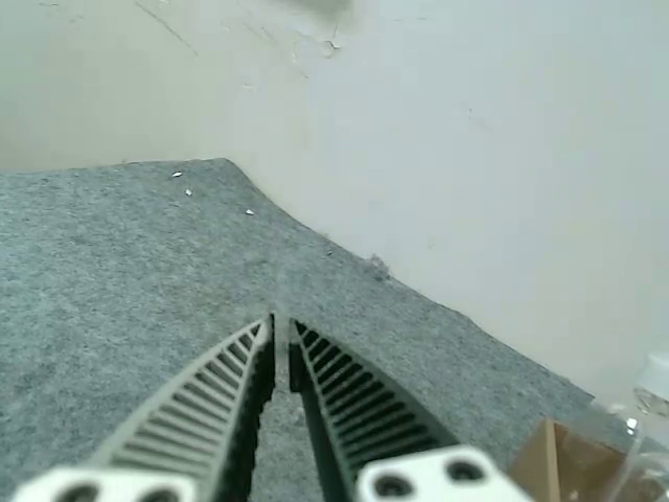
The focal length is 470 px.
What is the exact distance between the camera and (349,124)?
0.514m

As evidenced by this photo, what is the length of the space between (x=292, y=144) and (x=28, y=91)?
1.867 ft

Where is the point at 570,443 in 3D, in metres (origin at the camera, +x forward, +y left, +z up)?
(0.275, -0.138, -0.109)

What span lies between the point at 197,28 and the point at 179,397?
0.593m

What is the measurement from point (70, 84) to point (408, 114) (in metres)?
0.579

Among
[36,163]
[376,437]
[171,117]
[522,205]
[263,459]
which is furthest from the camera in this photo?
[36,163]

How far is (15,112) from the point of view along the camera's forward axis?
34.18 inches

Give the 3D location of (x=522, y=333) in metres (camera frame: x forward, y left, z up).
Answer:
(0.476, -0.190, -0.077)

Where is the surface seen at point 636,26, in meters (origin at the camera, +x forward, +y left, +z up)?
(0.360, -0.231, 0.175)

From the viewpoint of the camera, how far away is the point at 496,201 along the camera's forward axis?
452mm

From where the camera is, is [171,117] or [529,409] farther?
[171,117]

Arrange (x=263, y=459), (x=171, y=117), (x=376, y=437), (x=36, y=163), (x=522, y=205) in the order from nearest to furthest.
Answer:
(x=376, y=437) → (x=263, y=459) → (x=522, y=205) → (x=171, y=117) → (x=36, y=163)

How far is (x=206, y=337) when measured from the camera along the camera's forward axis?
10.96 inches

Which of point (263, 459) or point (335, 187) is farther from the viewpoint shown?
point (335, 187)

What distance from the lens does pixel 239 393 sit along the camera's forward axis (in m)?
0.100

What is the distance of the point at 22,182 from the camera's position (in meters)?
0.350

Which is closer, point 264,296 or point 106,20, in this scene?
point 264,296

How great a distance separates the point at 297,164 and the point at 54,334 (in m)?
0.362

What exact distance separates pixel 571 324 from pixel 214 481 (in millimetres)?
439

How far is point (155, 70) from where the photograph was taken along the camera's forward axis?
643 mm

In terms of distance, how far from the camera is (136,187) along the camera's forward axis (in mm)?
387

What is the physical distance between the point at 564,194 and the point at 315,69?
28.6 centimetres

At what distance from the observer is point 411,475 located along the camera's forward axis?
0.073 meters
